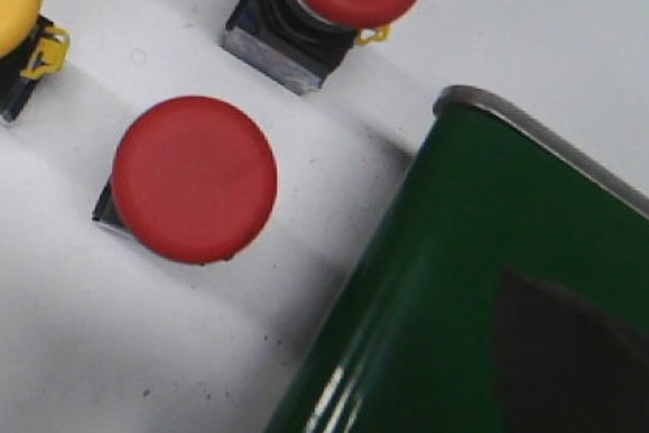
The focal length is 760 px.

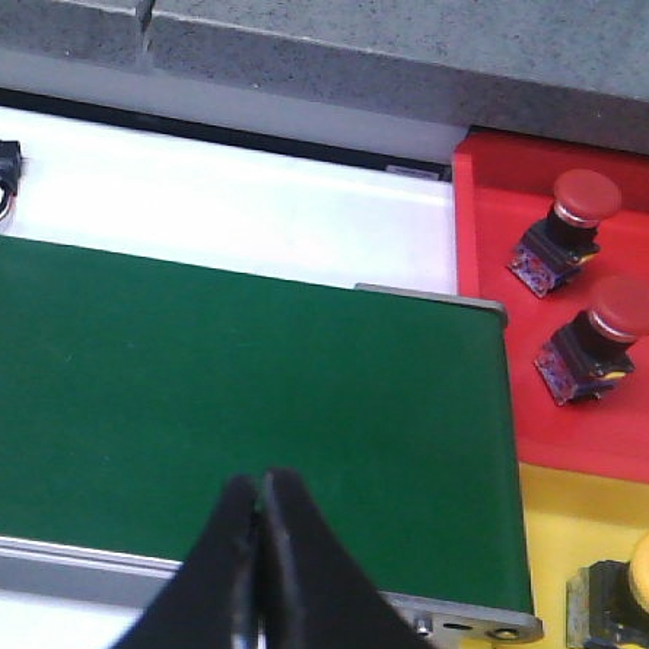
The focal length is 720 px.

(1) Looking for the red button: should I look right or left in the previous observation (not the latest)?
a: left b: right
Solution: a
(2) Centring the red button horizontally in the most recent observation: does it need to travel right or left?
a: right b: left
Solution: b
